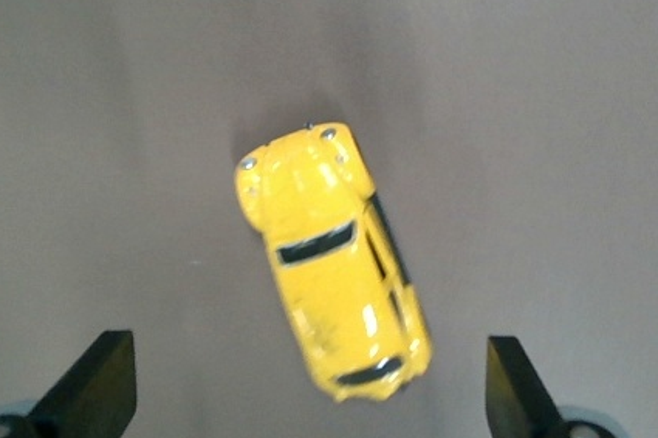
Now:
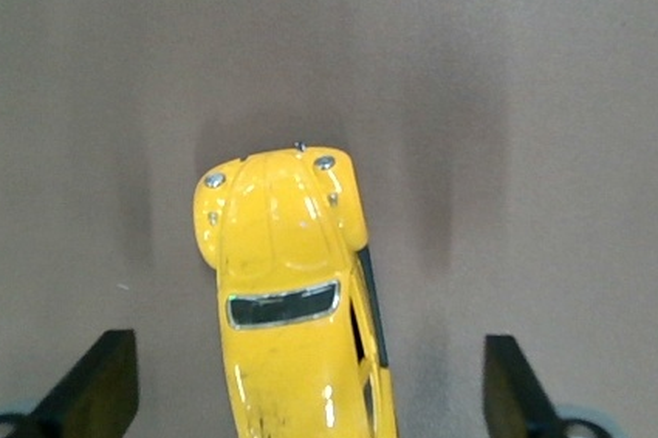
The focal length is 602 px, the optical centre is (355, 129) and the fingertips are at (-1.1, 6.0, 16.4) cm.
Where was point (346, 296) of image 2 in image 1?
[362, 230]
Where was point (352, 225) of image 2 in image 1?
[358, 177]
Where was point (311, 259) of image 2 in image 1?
[331, 208]
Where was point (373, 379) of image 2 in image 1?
[397, 291]
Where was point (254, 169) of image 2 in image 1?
[277, 150]
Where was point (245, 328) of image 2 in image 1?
[292, 265]
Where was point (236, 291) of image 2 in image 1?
[280, 242]
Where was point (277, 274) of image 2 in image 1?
[308, 224]
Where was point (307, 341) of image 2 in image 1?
[339, 266]
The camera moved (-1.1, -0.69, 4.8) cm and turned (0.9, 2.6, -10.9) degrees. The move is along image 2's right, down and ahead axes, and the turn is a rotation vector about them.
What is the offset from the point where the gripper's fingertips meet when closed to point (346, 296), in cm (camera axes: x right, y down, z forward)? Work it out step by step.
In image 1: (362, 230)
Lens distortion: small
Corrected for the turn = (362, 230) rotated by (-0.9, -2.6, 10.9) degrees = (315, 237)
Shift in y = 237 - 296 = -59 px
Pixels from centre = 237 - 129 = 108 px
Depth = (focal length × move down - pixels from centre × move ahead) / shift = (602 × (-0.69) - 108 × 4.8) / (-59) = (-415.38 - 518.4) / (-59) = -933.78 / (-59) = 15.8 cm
Right of the camera = (x - centre x) × depth / focal length = (346 - 355) × 15.8 / 602 = -0.2 cm
Down from the camera = (y - centre y) × depth / focal length = (296 - 129) × 15.8 / 602 = 4.4 cm
Offset = (right, down, depth) - fingertips = (-0.2, 4.4, 15.8) - (-1.1, 6.0, 16.4) = (0.9, -1.6, -0.6) cm
Between the fingers? maybe
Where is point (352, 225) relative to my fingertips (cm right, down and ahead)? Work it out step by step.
In image 1: (358, 177)
Lens distortion: small
Corrected for the turn = (358, 177) rotated by (-0.9, -2.6, 10.9) degrees = (321, 184)
Shift in y = 184 - 225 = -41 px
Pixels from centre = 184 - 129 = 55 px
Depth = (focal length × move down - pixels from centre × move ahead) / shift = (602 × (-0.69) - 55 × 4.8) / (-41) = (-415.38 - 264) / (-41) = -679.38 / (-41) = 16.6 cm
Right of the camera = (x - centre x) × depth / focal length = (352 - 355) × 16.6 / 602 = -0.1 cm
Down from the camera = (y - centre y) × depth / focal length = (225 - 129) × 16.6 / 602 = 2.6 cm
Offset = (right, down, depth) - fingertips = (-0.1, 2.6, 16.6) - (-1.1, 6.0, 16.4) = (1.0, -3.4, 0.2) cm
Between the fingers? no
